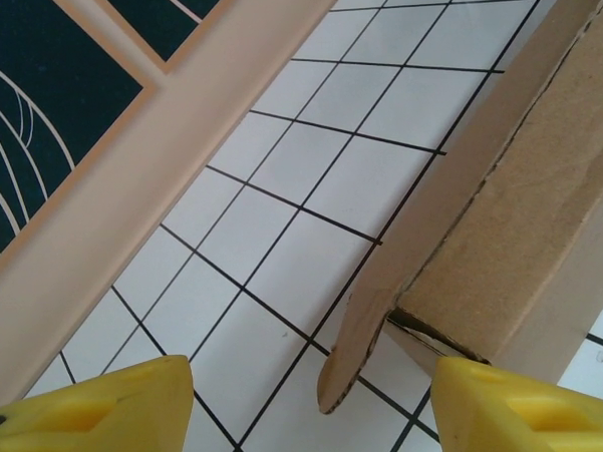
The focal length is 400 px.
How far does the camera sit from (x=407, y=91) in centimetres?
41.6

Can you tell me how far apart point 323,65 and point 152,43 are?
0.217 meters

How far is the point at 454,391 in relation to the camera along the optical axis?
8.1cm

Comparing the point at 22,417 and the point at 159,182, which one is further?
the point at 159,182

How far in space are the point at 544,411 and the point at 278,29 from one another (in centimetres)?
62.1

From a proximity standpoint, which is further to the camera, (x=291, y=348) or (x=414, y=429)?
(x=291, y=348)

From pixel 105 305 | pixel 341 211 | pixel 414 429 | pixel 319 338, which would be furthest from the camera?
pixel 105 305

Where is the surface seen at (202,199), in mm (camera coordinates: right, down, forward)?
(-126, -33, 507)

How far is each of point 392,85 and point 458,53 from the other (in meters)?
0.071

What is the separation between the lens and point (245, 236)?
429 millimetres

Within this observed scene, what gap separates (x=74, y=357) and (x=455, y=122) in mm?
497

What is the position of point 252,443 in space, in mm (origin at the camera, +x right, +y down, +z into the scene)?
(-38, 167, 301)

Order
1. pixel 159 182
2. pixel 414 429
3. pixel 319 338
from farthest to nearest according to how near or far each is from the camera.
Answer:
pixel 159 182
pixel 319 338
pixel 414 429

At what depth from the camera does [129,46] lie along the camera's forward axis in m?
0.477

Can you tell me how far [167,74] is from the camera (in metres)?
0.513

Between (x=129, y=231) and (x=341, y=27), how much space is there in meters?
0.406

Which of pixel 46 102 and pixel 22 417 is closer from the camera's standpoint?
pixel 22 417

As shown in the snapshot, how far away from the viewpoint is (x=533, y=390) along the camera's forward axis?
73 mm

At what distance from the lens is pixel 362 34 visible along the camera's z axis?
1.695 feet

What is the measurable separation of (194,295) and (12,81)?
29.3cm

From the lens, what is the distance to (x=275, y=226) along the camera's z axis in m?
0.413

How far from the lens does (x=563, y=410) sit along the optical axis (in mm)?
69

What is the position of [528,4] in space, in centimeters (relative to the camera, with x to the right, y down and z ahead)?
(22.6, -22.1, 39.3)
